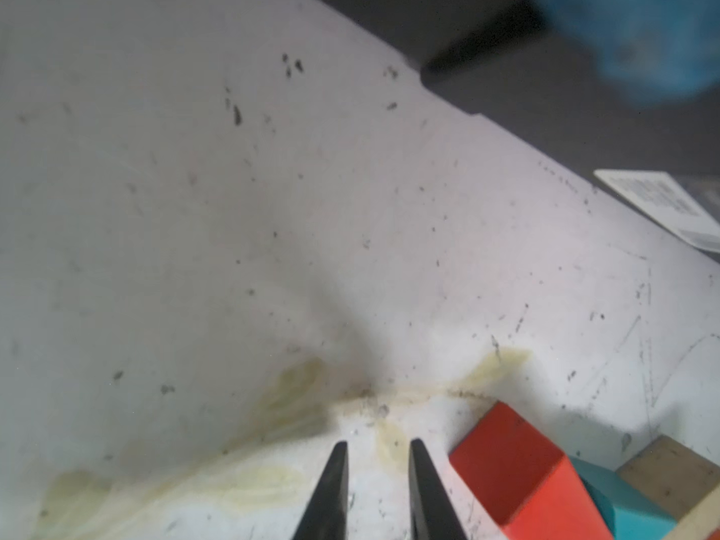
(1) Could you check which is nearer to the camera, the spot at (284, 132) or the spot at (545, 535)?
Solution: spot at (284, 132)
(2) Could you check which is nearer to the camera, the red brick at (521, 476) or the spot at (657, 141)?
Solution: spot at (657, 141)
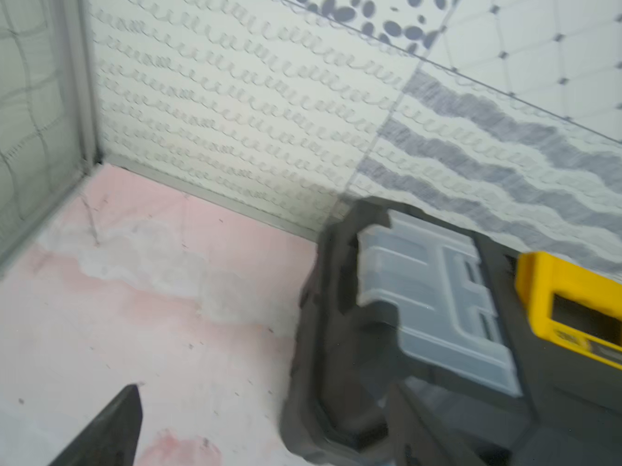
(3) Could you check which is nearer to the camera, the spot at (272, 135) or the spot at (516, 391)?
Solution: spot at (516, 391)
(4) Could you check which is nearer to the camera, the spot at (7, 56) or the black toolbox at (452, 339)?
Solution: black toolbox at (452, 339)
